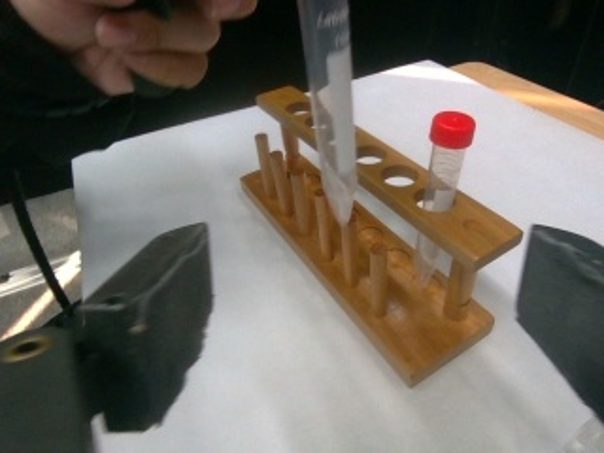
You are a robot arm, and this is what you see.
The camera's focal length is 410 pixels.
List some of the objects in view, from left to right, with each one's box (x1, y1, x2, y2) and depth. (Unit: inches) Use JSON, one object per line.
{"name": "wooden test tube rack", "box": [242, 87, 523, 387], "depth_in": 11.3}
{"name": "red-capped test tube", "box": [415, 111, 476, 287], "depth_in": 7.7}

